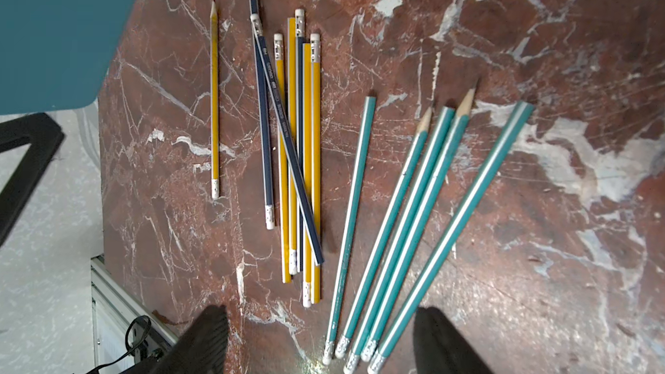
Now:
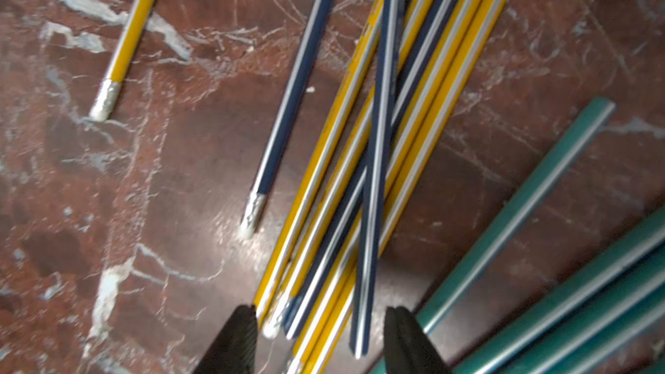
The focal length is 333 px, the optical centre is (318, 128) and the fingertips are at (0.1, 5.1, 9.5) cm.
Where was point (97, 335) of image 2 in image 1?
[242, 302]
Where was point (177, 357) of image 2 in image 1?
[270, 302]
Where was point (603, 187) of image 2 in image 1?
[391, 136]
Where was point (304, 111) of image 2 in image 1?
[275, 159]
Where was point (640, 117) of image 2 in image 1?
[391, 93]
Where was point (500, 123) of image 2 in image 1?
[341, 127]
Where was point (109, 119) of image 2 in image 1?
[219, 196]
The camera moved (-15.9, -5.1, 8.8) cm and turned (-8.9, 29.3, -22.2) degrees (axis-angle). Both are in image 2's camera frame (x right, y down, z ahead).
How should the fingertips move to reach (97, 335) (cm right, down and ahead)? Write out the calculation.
Match in image 1: (242, 302)
Lens distortion: small
Corrected for the turn = (242, 302) rotated by (8.9, -29.3, 22.2) degrees = (-43, 199)
Parallax in x = -43 - 97 = -140 px
Pixels from centre = -43 - 318 = -361 px
Depth = (focal length * move right - pixels from centre * move ahead) / parallax = (333 * (-15.9) - (-361) * 8.8) / (-140) = (-5294.7 - (-3176.8)) / (-140) = -2117.9 / (-140) = 15.1 cm
Right of the camera: about -10.0 cm
Down from the camera: about 8.7 cm
From the fingertips = (right, down, depth) - fingertips = (-10.0, 8.7, 15.1) - (0.1, 5.1, 9.5) = (-10.1, 3.6, 5.6) cm
Between the fingers? no
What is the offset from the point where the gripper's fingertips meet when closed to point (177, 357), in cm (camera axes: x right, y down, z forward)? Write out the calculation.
Match in image 1: (270, 302)
Lens distortion: small
Corrected for the turn = (270, 302) rotated by (8.9, -29.3, 22.2) degrees = (4, 207)
Parallax in x = 4 - 177 = -173 px
Pixels from centre = 4 - 318 = -314 px
Depth = (focal length * move right - pixels from centre * move ahead) / parallax = (333 * (-15.9) - (-314) * 8.8) / (-173) = (-5294.7 - (-2763.2)) / (-173) = -2531.5 / (-173) = 14.6 cm
Right of the camera: about -6.2 cm
Down from the camera: about 9.3 cm
From the fingertips = (right, down, depth) - fingertips = (-6.2, 9.3, 14.6) - (0.1, 5.1, 9.5) = (-6.3, 4.2, 5.1) cm
Between the fingers? no
